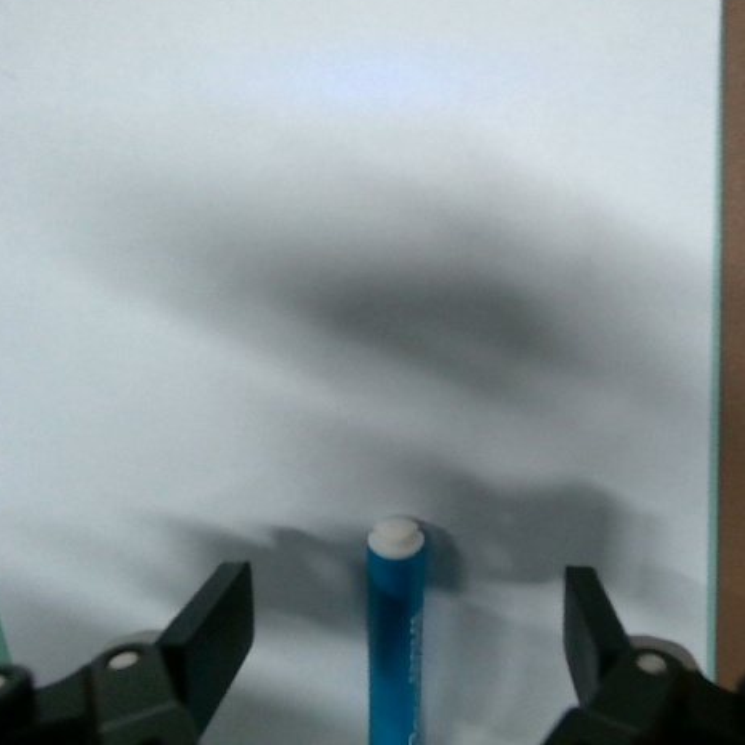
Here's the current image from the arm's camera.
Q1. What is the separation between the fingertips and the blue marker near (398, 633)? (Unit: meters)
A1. 0.015 meters

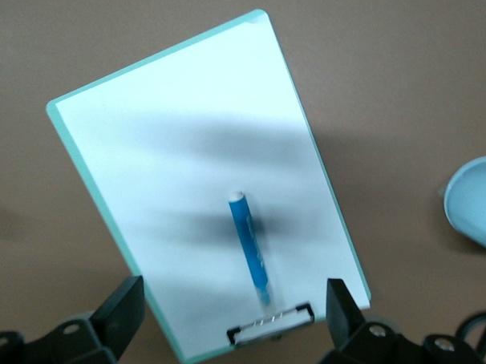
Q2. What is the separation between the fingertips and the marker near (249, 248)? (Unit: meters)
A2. 0.137 meters

